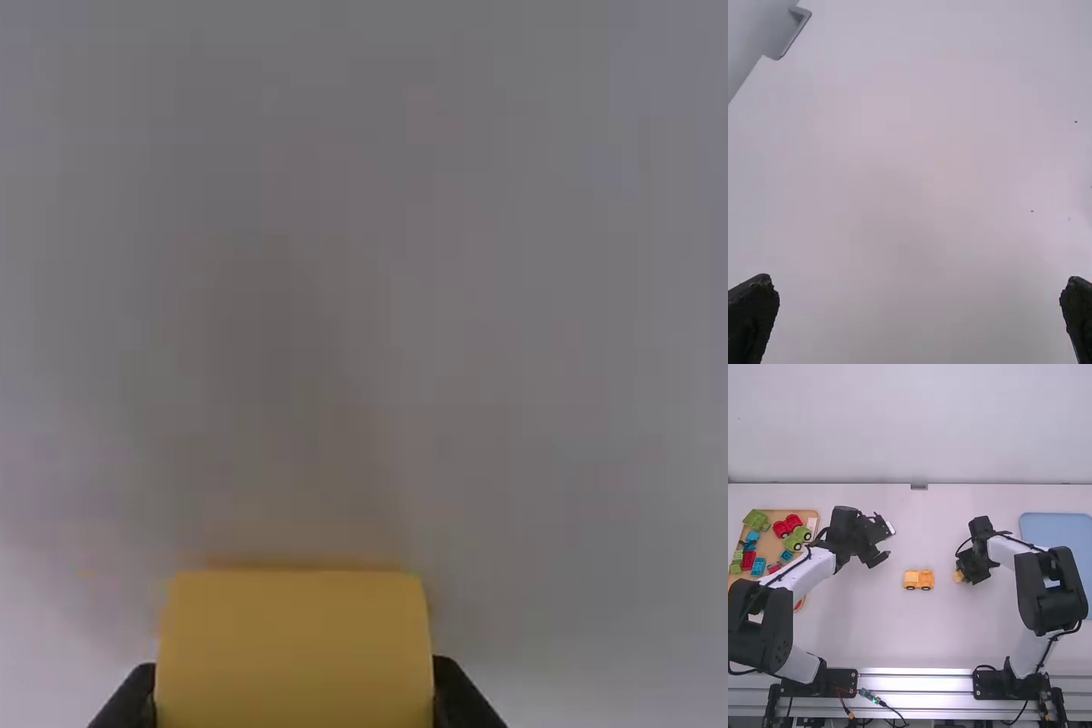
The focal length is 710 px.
(1) Find the gripper displacement, left-right and up-down in the camera view, that aligns it with the yellow block @ (291, 694).
Solution: Left: 0.1 cm; up: 1.0 cm.
(2) From this vantage point, how far off is the yellow block @ (291, 694)?
Solution: 8.2 cm.
